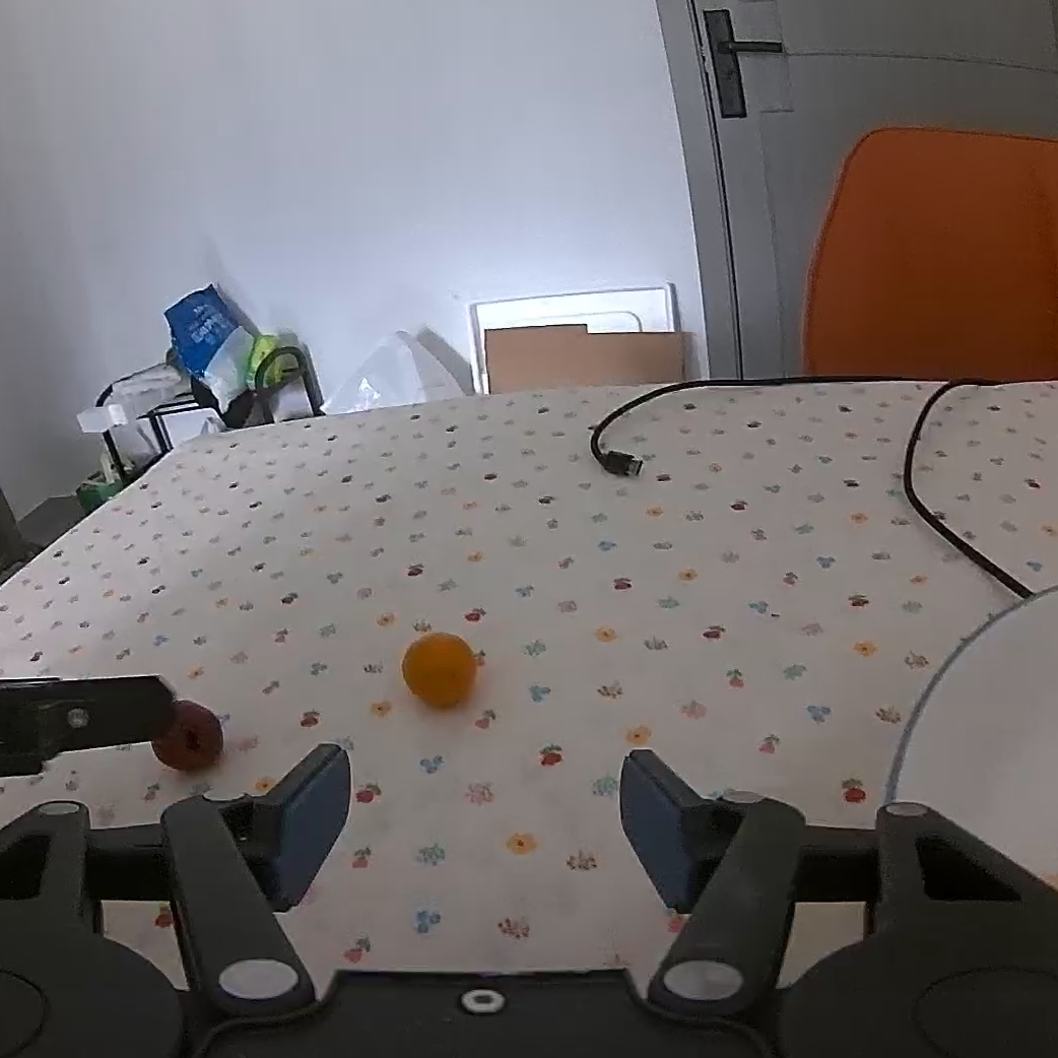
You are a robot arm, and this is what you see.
To drag the red fruit @ (193, 745) away from the centre of the photo, which way should it be pulled, right or left?
left

If you packed items into a bag while scanning the picture left to right, would the small orange fruit @ (441, 668) go in after the red fruit @ (193, 745)?
yes

